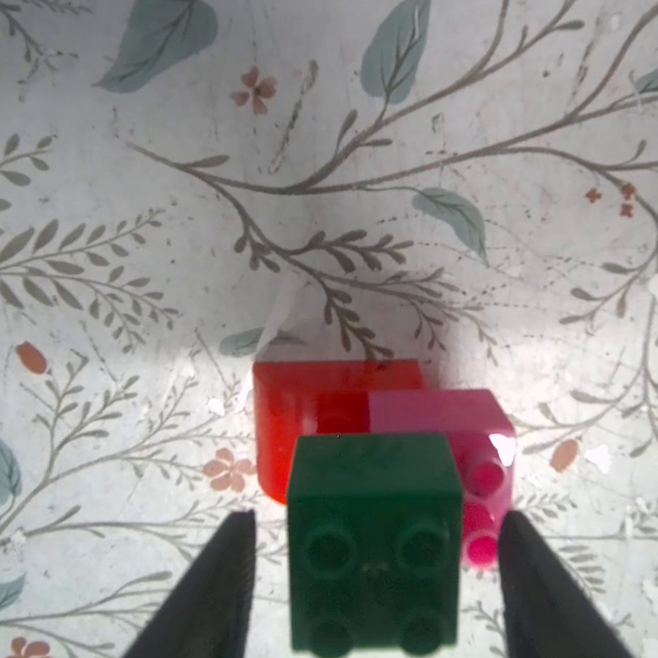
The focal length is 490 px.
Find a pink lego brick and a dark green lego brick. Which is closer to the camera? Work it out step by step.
Pink lego brick: pixel (466, 416), depth ≈ 10.9 cm
Dark green lego brick: pixel (374, 503), depth ≈ 8.3 cm
Compare the depths: 8.3 < 10.9
Closer: dark green lego brick
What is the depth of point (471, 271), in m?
0.137
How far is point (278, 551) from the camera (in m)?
0.149
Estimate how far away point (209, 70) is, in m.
0.123
